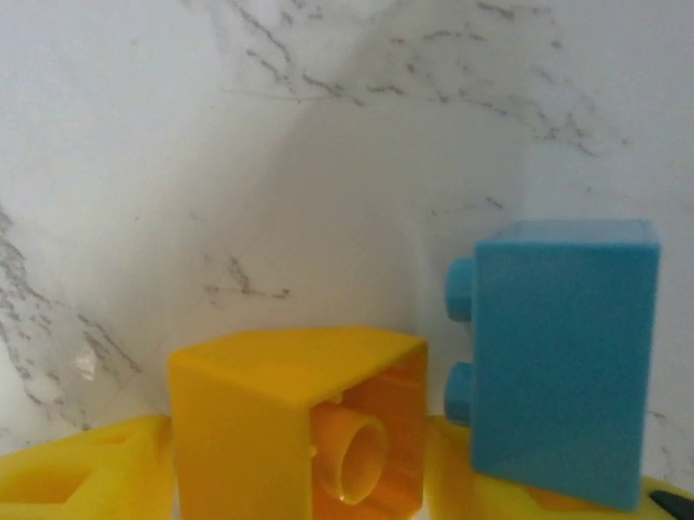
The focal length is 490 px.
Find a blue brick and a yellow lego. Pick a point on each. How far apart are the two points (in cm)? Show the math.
Blue brick: at (554, 294), depth ≈ 5.7 cm
Yellow lego: at (298, 425), depth ≈ 6.4 cm
Difference in the image plane ≈ 3.5 cm
Depth difference = 6.4 - 5.7 = 0.7 cm
Distance = √(difference in the image plane² + depth difference²) = √(3.5² + 0.7²) = 3.6 cm
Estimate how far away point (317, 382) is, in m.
0.068
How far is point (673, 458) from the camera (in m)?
0.094
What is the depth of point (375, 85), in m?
0.080
